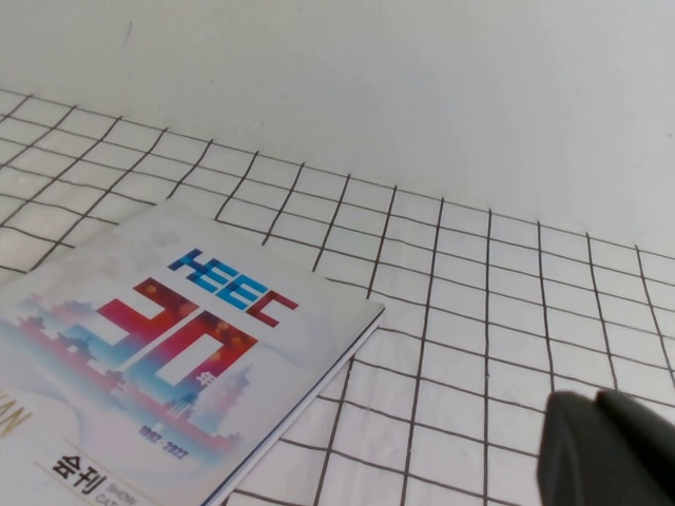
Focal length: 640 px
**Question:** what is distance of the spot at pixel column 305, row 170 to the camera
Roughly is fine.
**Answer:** 62 centimeters or so.

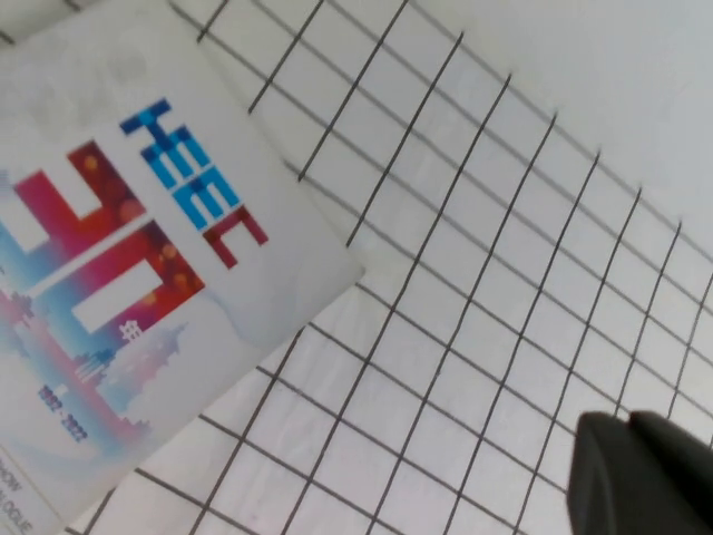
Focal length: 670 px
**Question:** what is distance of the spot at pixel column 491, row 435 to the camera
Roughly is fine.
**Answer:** 45 centimeters or so.

